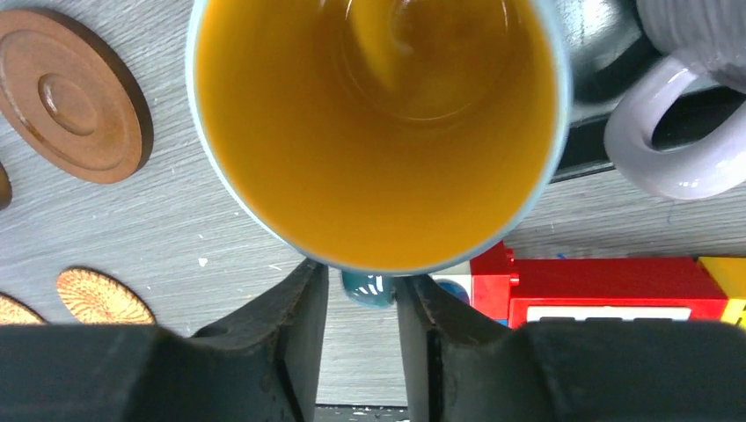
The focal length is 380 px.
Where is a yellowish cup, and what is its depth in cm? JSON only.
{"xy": [390, 176], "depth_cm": 13.8}
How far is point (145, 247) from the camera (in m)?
0.314
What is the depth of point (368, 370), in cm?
33.4
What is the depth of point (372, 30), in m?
0.160
